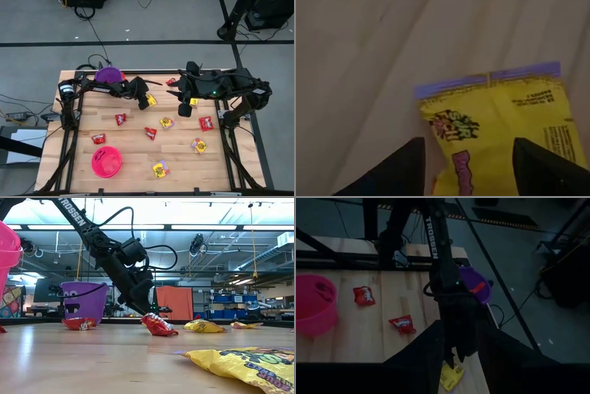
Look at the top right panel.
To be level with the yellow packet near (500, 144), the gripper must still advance 21 mm.
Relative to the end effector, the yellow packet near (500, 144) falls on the right.
